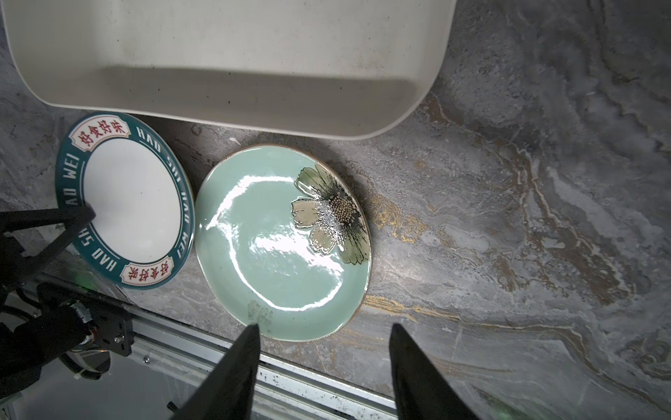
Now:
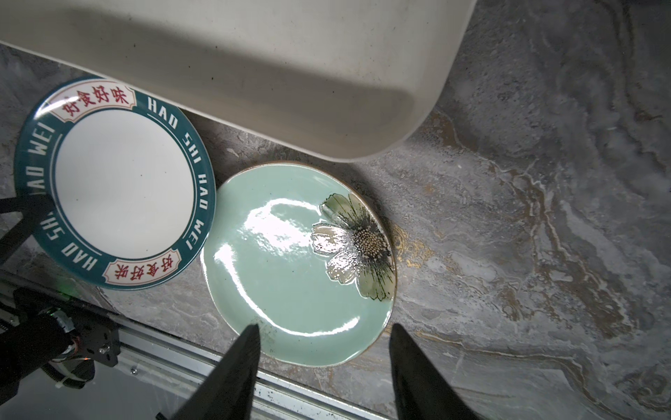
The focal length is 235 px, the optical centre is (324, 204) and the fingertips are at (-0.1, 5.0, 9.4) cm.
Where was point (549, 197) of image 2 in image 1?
[535, 164]
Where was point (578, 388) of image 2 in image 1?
[580, 358]
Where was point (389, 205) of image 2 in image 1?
[382, 182]
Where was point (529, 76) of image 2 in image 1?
[508, 48]
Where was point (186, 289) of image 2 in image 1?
[194, 277]
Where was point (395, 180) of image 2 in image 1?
[386, 157]
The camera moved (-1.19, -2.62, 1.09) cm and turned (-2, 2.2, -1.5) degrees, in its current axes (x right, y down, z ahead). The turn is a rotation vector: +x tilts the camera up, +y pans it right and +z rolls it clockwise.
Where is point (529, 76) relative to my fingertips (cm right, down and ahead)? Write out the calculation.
In image 1: (508, 48)
Lens distortion: small, but non-square pixels can throw off triangulation
Estimated depth: about 16.6 cm
Right of the camera: about 14.6 cm
Down from the camera: about -8.5 cm
Offset = (right, down, depth) - fingertips = (14.6, -8.5, 16.6) - (-0.1, 5.0, 9.4) = (14.7, -13.5, 7.2) cm
Between the fingers? no
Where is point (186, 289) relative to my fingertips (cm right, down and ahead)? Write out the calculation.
In image 1: (194, 277)
Lens distortion: small
Without the rotation = (194, 277) rotated by (2, -2.2, 1.5) degrees = (182, 266)
Shift in y = 266 - 289 = -23 px
Pixels from centre = 266 - 204 = 62 px
Depth = (focal length * move down - pixels from centre * move ahead) / shift = (235 * (-2.62) - 62 * 1.09) / (-23) = (-615.7 - 67.58) / (-23) = -683.28 / (-23) = 29.7 cm
Right of the camera: about -17.5 cm
Down from the camera: about 10.1 cm
Offset = (right, down, depth) - fingertips = (-17.5, 10.1, 29.7) - (-0.1, 5.0, 9.4) = (-17.4, 5.1, 20.3) cm
Between the fingers? no
